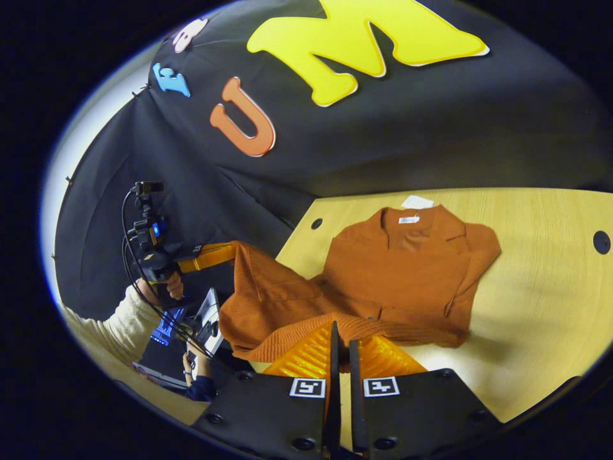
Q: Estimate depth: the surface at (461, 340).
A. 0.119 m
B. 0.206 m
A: B.
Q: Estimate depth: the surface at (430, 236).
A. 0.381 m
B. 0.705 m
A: A.
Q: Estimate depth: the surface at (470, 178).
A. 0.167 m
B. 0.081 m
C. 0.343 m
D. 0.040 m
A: C.
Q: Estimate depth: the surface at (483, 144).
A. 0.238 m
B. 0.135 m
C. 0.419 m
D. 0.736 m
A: A.
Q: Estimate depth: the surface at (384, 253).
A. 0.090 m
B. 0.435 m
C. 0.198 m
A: B.
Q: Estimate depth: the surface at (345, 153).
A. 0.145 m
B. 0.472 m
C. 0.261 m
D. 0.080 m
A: B.
